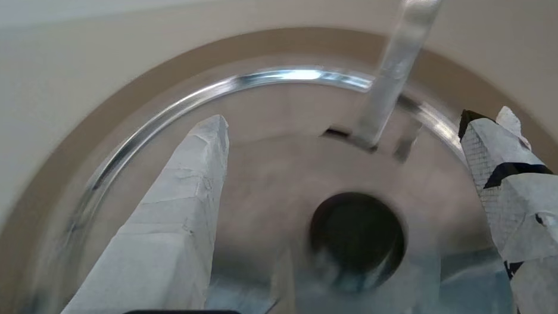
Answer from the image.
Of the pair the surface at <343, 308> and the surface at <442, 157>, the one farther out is the surface at <442, 157>.
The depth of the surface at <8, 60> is 11 inches.
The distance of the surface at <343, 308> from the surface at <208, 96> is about 6 inches.
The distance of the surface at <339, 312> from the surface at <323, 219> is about 2 inches.
